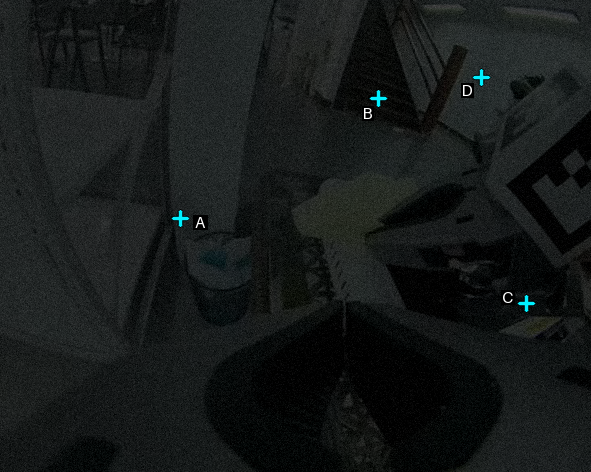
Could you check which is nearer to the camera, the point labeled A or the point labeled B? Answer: the point labeled A
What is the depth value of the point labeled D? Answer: about 104.5 inches
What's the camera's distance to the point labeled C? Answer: about 4.8 inches
